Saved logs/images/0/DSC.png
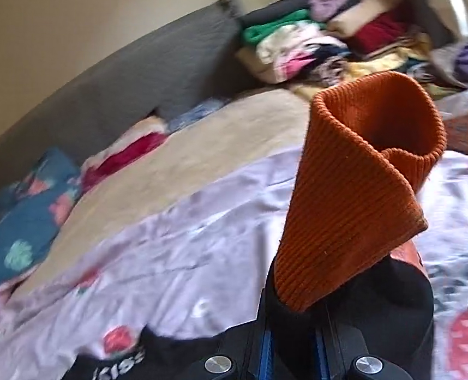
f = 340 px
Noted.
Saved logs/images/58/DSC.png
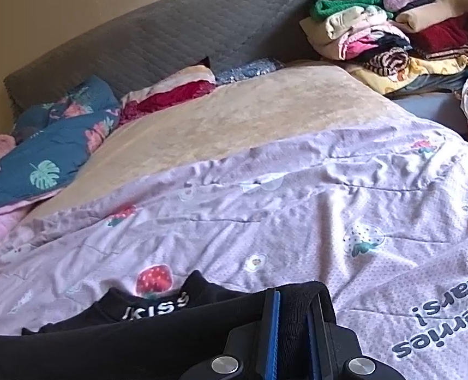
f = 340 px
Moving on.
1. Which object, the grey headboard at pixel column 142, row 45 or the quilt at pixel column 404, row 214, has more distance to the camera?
the grey headboard
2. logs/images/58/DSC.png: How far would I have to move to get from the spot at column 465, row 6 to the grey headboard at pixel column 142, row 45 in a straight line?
around 182.2 cm
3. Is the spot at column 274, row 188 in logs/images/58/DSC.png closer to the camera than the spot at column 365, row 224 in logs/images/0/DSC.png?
no
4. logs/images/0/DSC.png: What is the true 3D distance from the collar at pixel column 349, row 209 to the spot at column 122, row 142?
around 185.9 cm
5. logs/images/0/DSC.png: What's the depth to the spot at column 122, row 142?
around 179.2 cm
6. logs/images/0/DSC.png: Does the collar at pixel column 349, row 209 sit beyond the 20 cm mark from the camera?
no
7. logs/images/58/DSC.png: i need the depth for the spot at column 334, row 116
around 83.8 cm
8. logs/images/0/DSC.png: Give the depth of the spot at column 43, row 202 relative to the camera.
around 122.2 cm
